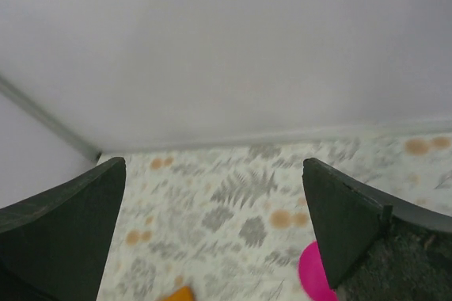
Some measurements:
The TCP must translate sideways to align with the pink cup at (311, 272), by 12.5 cm right.
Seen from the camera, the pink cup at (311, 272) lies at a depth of 39.5 cm.
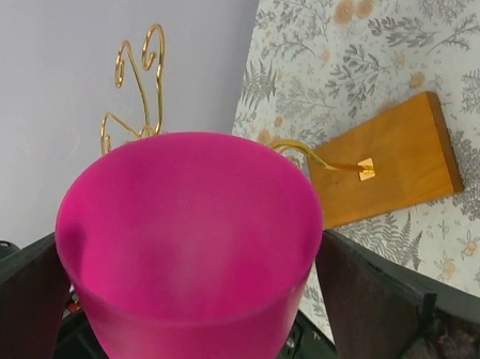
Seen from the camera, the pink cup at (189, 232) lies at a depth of 16.9 cm.
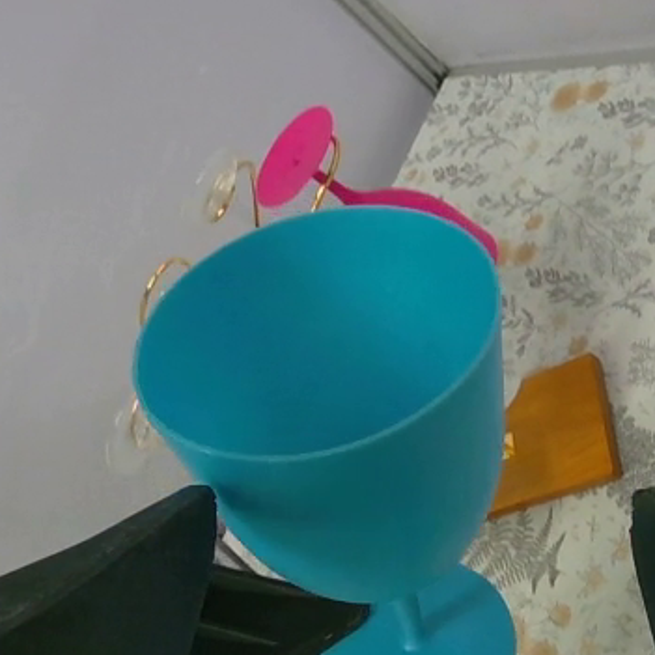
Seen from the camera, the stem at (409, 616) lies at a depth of 26.1 cm.
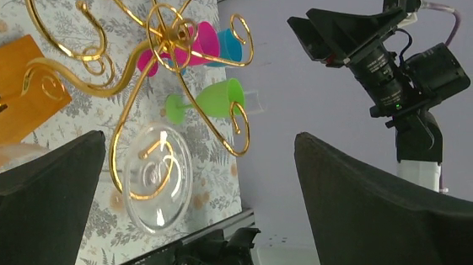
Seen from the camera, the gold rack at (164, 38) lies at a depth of 26.3 cm.
